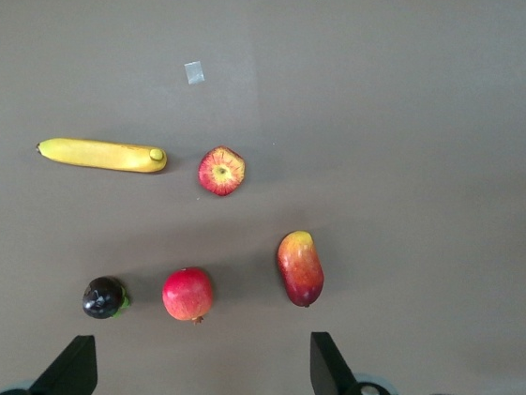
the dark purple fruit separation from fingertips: 42.6 cm
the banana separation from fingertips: 42.5 cm
